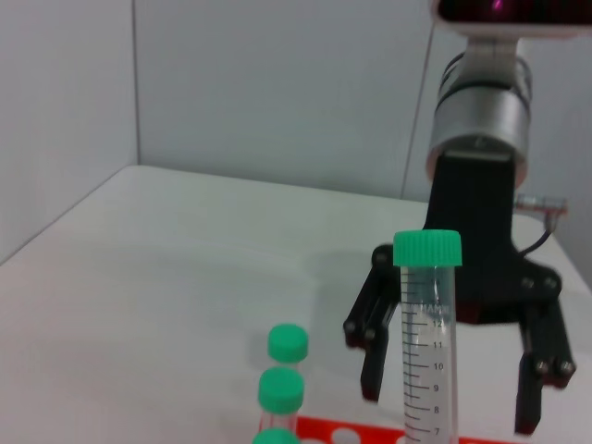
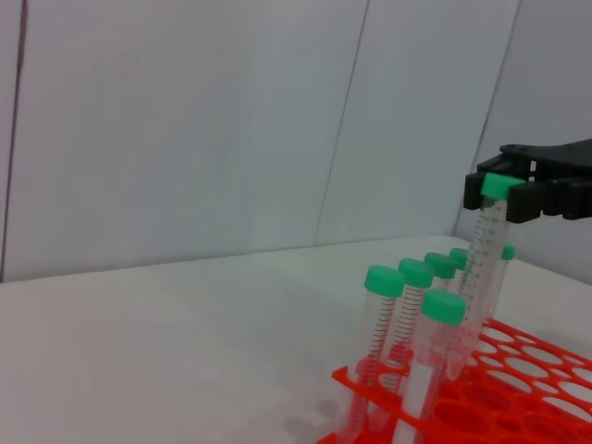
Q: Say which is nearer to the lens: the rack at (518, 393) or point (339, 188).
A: The nearer one is the rack at (518, 393).
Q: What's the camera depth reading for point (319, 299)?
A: 57.6 cm.
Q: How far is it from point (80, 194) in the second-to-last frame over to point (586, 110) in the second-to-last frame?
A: ~63.0 cm
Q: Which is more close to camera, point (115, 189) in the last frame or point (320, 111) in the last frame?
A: Point (115, 189) in the last frame is nearer.
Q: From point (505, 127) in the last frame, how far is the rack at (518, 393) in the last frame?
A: approx 68.7 cm
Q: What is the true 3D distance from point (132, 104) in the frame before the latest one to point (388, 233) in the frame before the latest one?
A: 37.7 cm
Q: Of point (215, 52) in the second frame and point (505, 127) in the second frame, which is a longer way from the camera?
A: I'd go with point (505, 127) in the second frame.
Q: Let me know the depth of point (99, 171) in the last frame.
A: Around 51.0 cm.
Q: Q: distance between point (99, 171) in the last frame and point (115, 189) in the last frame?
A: Estimated: 2.4 cm.
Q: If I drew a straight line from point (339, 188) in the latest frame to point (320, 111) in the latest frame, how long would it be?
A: It's about 11.8 cm.
